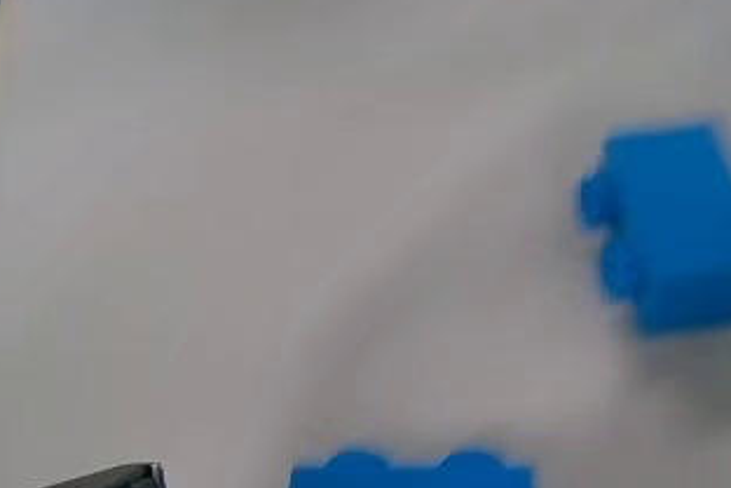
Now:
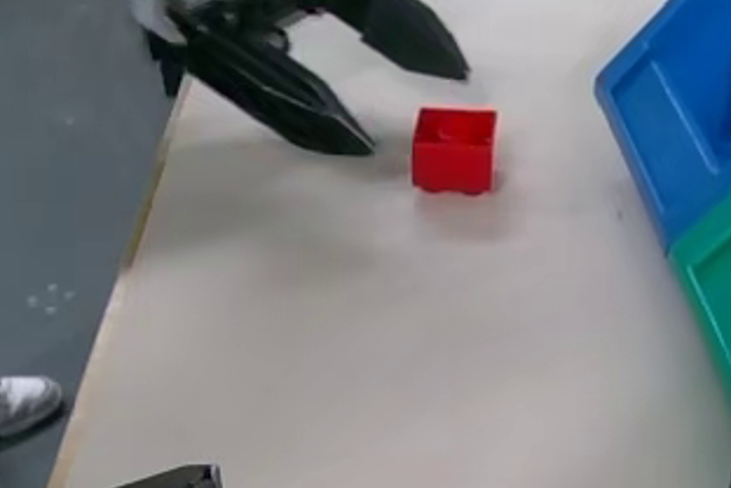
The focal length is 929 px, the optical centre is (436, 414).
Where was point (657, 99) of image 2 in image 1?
out of view
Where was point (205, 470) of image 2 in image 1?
on the gripper
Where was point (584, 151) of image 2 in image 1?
out of view
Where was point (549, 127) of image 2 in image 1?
out of view
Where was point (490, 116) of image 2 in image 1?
out of view
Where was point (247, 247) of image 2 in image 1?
[185, 6]
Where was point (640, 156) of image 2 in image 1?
out of view
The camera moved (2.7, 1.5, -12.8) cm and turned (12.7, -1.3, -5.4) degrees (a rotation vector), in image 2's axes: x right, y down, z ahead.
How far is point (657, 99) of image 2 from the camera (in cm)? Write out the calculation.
Same point in image 1: out of view, so can't triangulate
Estimated depth ≈ 34.4 cm
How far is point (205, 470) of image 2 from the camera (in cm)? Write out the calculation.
Same point in image 1: it moves with the camera, so can't triangulate
Estimated depth ≈ 9.7 cm
